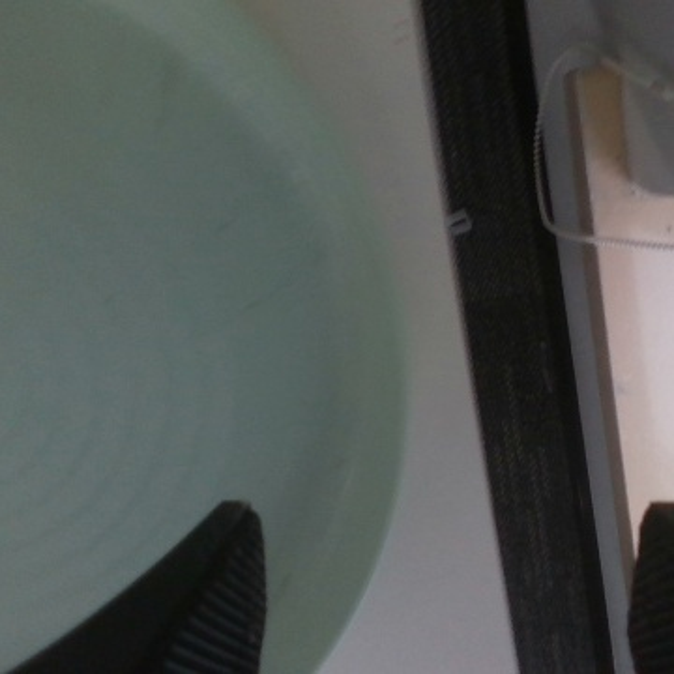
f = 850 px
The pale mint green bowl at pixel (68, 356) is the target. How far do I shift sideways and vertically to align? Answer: Left: 7.6 cm, then up: 0.6 cm
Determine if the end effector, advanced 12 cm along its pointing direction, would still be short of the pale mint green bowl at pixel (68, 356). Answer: No
